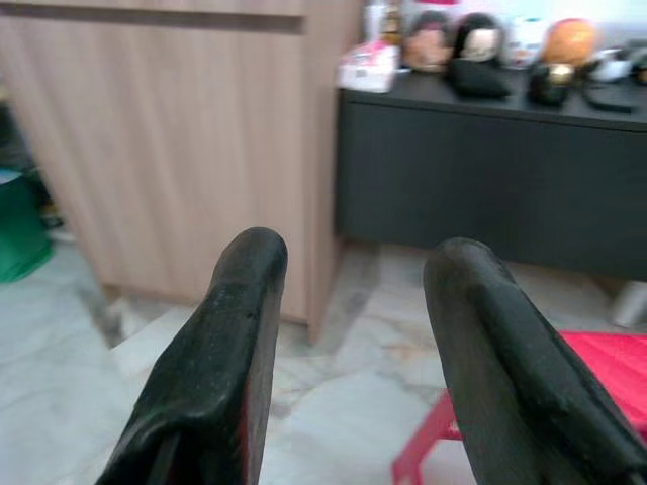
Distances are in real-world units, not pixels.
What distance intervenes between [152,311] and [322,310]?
17.85 inches

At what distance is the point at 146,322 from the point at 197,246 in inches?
12.30

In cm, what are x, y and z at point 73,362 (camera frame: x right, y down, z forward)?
(-58.9, 27.9, 94.4)

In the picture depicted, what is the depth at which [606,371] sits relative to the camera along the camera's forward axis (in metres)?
0.45

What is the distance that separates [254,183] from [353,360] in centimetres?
49.0

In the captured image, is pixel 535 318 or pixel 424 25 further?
pixel 424 25

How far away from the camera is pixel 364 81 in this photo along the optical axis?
779 mm

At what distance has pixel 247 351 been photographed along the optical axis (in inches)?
2.40

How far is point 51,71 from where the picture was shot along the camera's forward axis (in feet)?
2.31

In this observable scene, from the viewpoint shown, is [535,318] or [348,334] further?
[348,334]

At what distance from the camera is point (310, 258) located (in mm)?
836

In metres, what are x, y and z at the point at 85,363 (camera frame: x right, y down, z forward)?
(-0.560, 0.281, 0.942)

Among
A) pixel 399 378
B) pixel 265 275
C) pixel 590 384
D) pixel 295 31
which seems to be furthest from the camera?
pixel 399 378

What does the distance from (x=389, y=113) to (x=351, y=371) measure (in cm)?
57.6

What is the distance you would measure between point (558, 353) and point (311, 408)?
2.896 ft

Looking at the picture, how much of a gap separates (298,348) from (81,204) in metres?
0.59

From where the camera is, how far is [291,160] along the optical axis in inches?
27.88

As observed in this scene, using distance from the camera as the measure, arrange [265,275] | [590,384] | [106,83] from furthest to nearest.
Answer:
[106,83]
[265,275]
[590,384]

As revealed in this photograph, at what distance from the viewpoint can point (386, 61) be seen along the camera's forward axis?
0.78m

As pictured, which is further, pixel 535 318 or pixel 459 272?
pixel 459 272

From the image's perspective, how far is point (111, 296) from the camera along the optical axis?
1.08 metres

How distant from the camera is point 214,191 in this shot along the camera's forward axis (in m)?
0.79

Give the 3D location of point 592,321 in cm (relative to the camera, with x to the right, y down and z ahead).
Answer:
(71.8, 21.5, 109.4)
